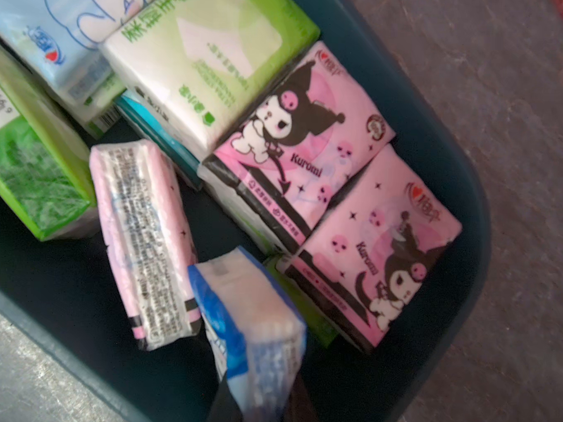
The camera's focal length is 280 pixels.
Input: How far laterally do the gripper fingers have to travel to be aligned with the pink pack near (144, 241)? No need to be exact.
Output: Something like 0.05m left.
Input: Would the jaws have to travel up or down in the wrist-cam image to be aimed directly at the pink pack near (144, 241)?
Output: It's up.
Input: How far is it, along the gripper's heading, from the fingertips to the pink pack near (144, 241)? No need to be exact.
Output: Around 0.03m to go.
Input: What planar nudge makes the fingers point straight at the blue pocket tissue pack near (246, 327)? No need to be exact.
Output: 0.00m left and 0.03m up in the gripper frame.
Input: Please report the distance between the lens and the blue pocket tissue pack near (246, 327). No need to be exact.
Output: 0.07m, roughly.
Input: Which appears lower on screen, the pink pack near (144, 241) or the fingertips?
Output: In the picture, the fingertips appear lower than the pink pack near (144, 241).
